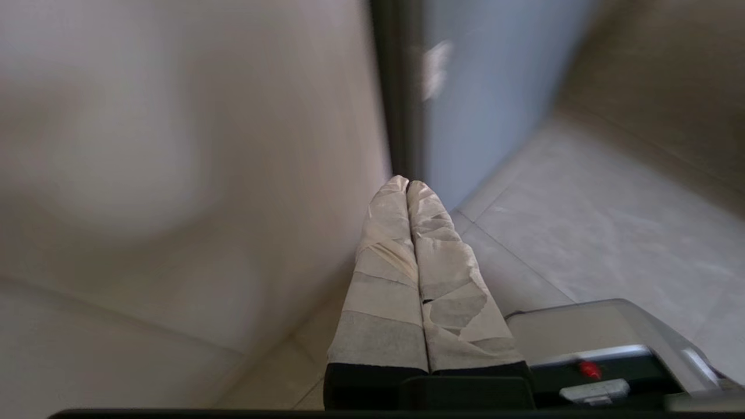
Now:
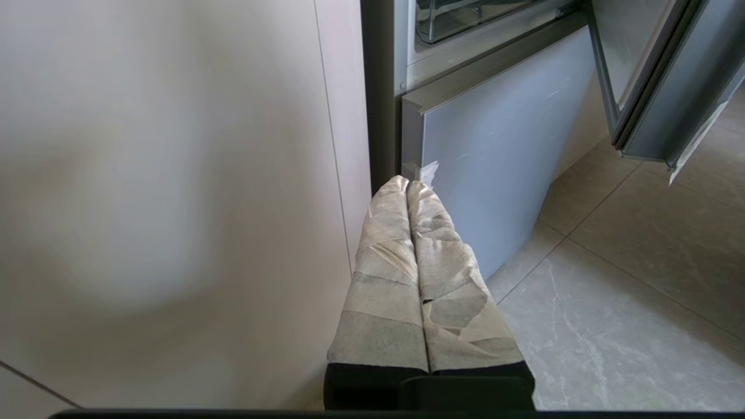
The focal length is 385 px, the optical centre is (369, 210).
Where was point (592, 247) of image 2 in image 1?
[613, 118]
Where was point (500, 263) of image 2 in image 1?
[514, 145]
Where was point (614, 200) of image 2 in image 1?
[642, 62]
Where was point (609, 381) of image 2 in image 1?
[618, 251]
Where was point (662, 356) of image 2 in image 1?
[674, 223]
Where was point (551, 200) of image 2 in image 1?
[571, 69]
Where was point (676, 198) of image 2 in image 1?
[714, 52]
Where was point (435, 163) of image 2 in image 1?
[443, 43]
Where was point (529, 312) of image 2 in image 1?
[544, 191]
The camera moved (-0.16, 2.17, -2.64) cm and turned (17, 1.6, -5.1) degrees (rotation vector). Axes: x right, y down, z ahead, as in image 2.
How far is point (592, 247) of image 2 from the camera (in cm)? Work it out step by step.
Match in image 1: (613, 118)
Lens distortion: small
With the camera's turn undone = (613, 118) rotated by (-17, -1.6, 5.1) degrees = (596, 255)
Disparity in y = 255 - 247 = 8 px, too small to triangulate
Depth: about 133.1 cm
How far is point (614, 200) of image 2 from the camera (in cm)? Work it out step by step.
Match in image 1: (642, 62)
Lens distortion: small
With the camera's turn undone = (642, 62) rotated by (-17, -1.6, 5.1) degrees = (618, 206)
Disparity in y = 206 - 200 = 6 px, too small to triangulate
Depth: about 148.4 cm
